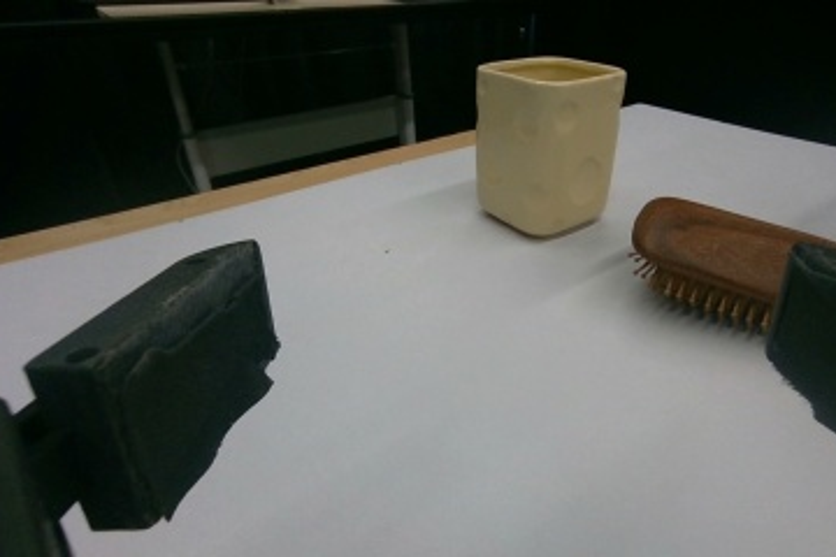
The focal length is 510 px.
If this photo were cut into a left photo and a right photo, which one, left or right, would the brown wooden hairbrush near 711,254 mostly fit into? right
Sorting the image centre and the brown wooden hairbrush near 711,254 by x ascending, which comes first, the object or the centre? the centre
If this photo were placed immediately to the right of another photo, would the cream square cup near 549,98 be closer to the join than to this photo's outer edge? no
